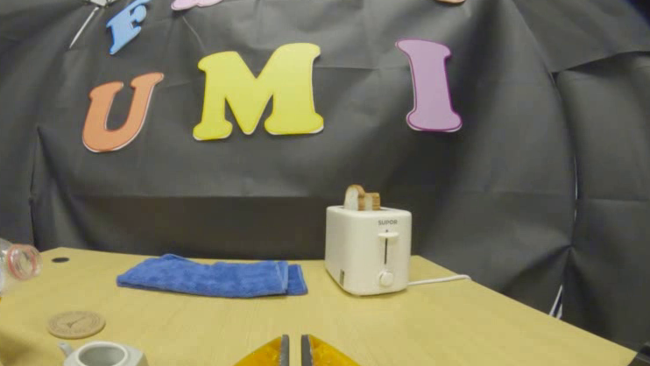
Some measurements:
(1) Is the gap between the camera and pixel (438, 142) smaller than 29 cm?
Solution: Nope
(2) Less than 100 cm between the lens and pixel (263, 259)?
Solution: Yep
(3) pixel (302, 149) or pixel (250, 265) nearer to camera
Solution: Pixel (250, 265)
